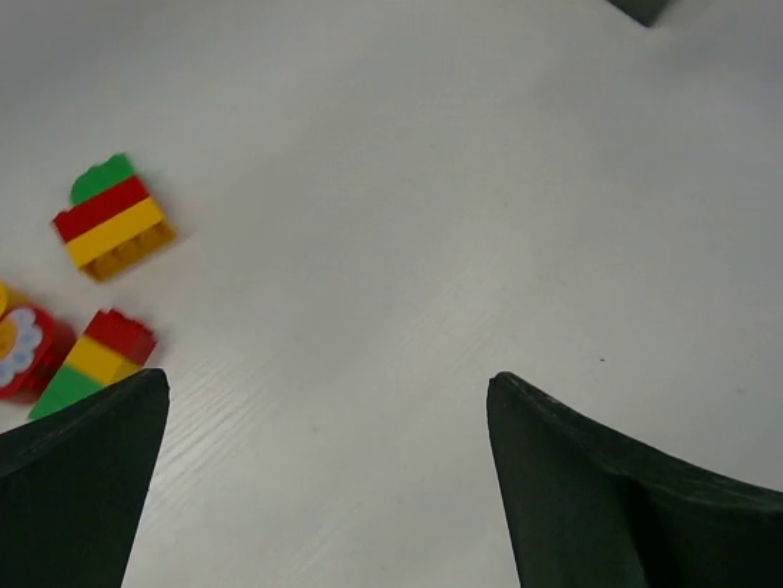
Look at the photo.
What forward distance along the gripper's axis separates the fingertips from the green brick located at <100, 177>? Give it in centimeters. 22.3
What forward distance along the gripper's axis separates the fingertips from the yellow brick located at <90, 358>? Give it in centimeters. 11.0
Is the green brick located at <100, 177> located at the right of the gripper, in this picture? No.
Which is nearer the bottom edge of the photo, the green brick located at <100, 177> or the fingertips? The fingertips.
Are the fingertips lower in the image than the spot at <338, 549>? No.
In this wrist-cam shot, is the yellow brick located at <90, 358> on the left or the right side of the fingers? left
